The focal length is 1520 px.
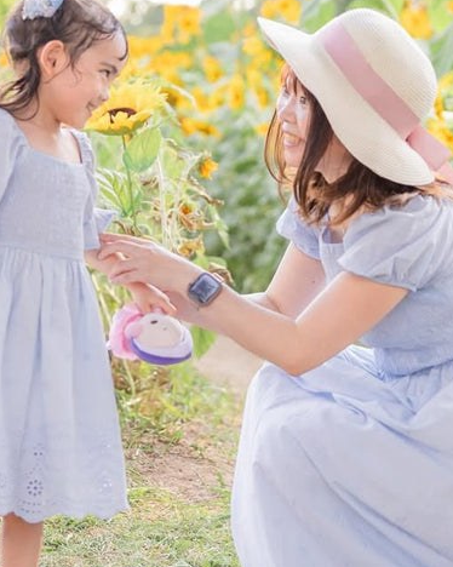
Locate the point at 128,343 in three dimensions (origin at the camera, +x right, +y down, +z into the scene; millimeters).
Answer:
(-160, 98, 2510)

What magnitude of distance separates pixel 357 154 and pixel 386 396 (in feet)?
1.42

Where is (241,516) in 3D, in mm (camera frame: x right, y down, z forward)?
(26, 394, 2596)

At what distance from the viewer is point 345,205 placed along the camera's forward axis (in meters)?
2.43

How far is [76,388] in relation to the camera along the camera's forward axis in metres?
2.41

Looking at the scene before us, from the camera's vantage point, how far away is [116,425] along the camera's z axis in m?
2.43

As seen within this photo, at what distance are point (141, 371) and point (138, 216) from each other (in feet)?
1.37

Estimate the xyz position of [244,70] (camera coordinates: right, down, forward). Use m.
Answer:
(0.08, -1.01, 7.20)

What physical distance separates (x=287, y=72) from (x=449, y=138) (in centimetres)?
187

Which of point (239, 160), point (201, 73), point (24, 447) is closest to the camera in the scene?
point (24, 447)

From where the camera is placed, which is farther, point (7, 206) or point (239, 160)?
point (239, 160)

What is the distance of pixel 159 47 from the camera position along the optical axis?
7.19 meters

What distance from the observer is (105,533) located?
325 centimetres

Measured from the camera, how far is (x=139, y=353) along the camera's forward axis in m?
2.51

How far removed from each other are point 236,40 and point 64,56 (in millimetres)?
5537

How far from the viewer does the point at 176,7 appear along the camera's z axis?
271 inches

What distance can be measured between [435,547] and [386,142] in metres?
0.65

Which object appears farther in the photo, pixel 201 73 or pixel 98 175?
pixel 201 73

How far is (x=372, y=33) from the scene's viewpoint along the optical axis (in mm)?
2398

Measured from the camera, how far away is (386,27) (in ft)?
7.93

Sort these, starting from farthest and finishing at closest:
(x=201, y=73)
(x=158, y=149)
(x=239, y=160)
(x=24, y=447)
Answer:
(x=201, y=73), (x=239, y=160), (x=158, y=149), (x=24, y=447)

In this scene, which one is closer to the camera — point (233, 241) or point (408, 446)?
point (408, 446)

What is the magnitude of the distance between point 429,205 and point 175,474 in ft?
4.93
